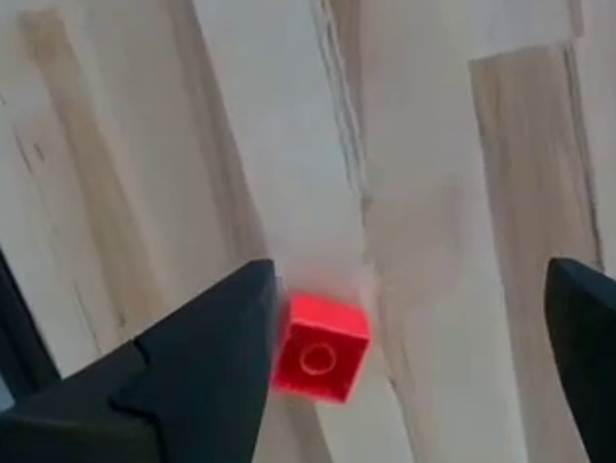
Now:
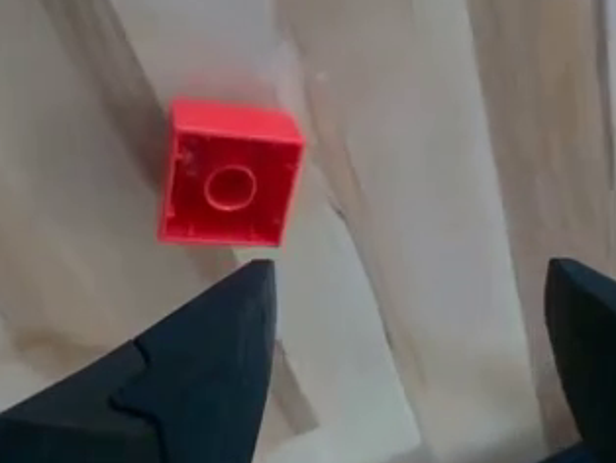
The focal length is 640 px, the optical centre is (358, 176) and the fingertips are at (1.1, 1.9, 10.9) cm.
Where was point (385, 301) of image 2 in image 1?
[418, 447]
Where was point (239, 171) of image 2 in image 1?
[325, 349]
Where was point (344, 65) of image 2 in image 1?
[407, 280]
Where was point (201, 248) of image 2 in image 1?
[293, 399]
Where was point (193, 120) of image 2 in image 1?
[301, 314]
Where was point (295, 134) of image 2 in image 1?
[365, 331]
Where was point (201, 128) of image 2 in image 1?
[305, 321]
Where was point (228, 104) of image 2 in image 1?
[325, 303]
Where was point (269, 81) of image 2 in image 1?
[355, 288]
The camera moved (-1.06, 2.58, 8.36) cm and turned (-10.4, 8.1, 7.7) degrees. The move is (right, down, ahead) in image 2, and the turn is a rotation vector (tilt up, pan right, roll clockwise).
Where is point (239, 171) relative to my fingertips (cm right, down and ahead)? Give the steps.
Same point in image 1: (325, 349)
Lens distortion: small
Without the rotation = (325, 349) rotated by (10.4, -8.1, -7.7) degrees = (251, 240)
Shift in y = 240 - 171 = 69 px
Pixels from centre = 240 - 176 = 64 px
Depth = (focal length × move down - pixels from centre × move ahead) / shift = (640 × 2.58 - 64 × 8.36) / 69 = (1651.2 - 535.04) / 69 = 1116.16 / 69 = 16.2 cm
Right of the camera = (x - centre x) × depth / focal length = (239 - 358) × 16.2 / 640 = -3.0 cm
Down from the camera = (y - centre y) × depth / focal length = (171 - 176) × 16.2 / 640 = -0.1 cm
From the fingertips = (right, down, depth) - fingertips = (-3.0, -0.1, 16.2) - (1.1, 1.9, 10.9) = (-4.1, -2.0, 5.3) cm
Between the fingers? no
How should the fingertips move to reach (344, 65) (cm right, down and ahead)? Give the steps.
Same point in image 1: (407, 280)
Lens distortion: small
Without the rotation = (407, 280) rotated by (10.4, -8.1, -7.7) degrees = (322, 162)
Shift in y = 162 - 65 = 97 px
Pixels from centre = 162 - 176 = -14 px
Depth = (focal length × move down - pixels from centre × move ahead) / shift = (640 × 2.58 - (-14) × 8.36) / 97 = (1651.2 - (-117.04)) / 97 = 1768.24 / 97 = 18.2 cm
Right of the camera = (x - centre x) × depth / focal length = (344 - 358) × 18.2 / 640 = -0.4 cm
Down from the camera = (y - centre y) × depth / focal length = (65 - 176) × 18.2 / 640 = -3.2 cm
From the fingertips = (right, down, depth) - fingertips = (-0.4, -3.2, 18.2) - (1.1, 1.9, 10.9) = (-1.5, -5.1, 7.3) cm
Between the fingers? no
